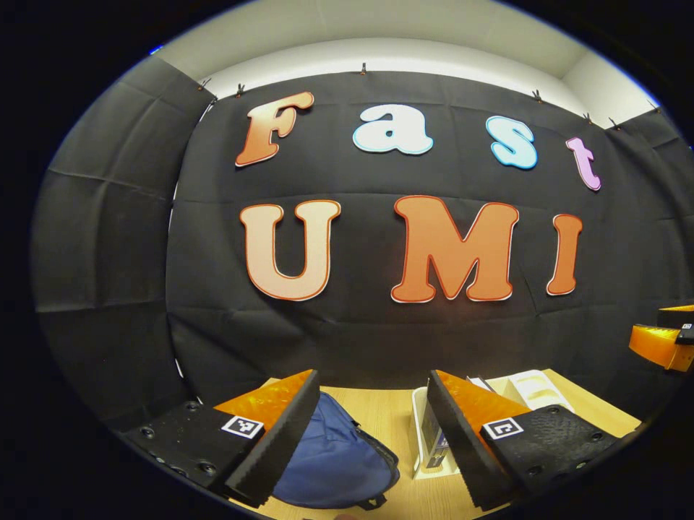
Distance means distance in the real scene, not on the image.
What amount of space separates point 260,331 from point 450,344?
2.012ft

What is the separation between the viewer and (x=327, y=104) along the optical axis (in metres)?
0.682

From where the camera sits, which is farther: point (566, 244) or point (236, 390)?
point (236, 390)

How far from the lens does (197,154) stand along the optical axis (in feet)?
2.288

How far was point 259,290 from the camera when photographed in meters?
0.695

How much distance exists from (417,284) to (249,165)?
28.39 inches

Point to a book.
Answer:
(437, 448)

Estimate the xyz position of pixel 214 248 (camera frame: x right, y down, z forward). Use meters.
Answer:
(-0.458, -0.048, 0.702)

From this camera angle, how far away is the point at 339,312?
66.2 centimetres

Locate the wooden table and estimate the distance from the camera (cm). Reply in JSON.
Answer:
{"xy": [388, 419], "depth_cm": 53.0}

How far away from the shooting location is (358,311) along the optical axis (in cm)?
65.4

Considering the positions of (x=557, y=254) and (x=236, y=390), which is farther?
(x=236, y=390)

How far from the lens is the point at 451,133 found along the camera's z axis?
2.036 feet

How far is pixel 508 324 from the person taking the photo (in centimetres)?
58.8

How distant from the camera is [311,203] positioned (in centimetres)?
66.8

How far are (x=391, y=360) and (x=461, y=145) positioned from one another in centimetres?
83.4

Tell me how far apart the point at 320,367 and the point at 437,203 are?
707 mm

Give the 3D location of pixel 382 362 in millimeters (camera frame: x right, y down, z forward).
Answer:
(105, 373, 670)
